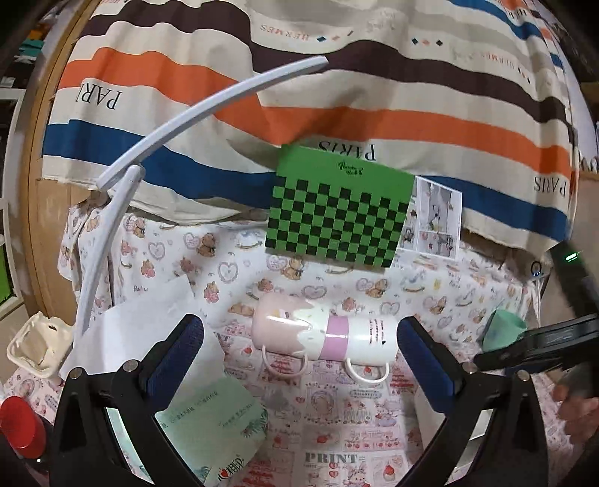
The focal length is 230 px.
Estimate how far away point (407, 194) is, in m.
0.27
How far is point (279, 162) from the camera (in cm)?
25.6
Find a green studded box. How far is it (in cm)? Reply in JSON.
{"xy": [337, 206], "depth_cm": 27.3}
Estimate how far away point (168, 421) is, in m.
0.11
